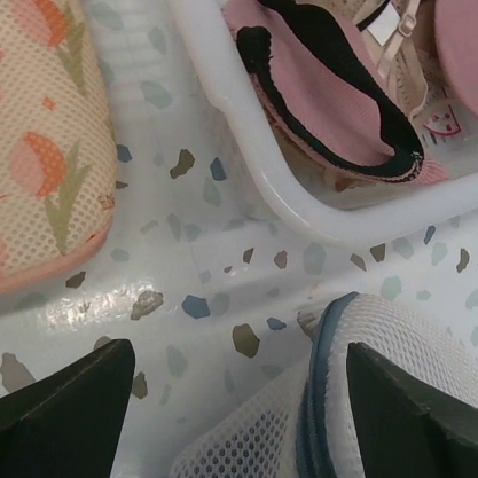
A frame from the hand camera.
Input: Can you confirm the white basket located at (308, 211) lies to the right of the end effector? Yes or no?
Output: yes
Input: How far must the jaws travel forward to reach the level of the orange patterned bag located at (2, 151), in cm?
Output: 8.1
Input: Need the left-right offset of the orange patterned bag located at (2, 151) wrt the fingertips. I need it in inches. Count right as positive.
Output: -3.9
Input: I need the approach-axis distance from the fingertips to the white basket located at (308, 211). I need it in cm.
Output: 3.5
